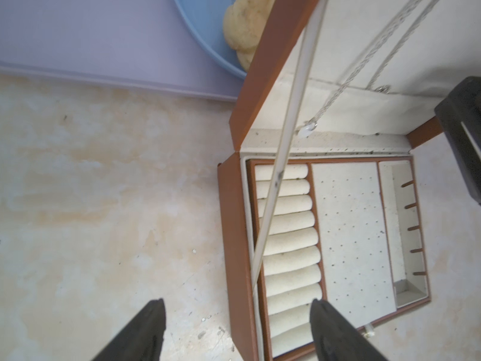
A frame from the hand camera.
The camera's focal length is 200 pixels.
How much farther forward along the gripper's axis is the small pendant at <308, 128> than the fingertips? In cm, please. Approximately 11.2 centimeters.
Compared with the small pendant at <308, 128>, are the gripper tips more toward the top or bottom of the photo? Bottom.
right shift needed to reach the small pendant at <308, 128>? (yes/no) Yes.
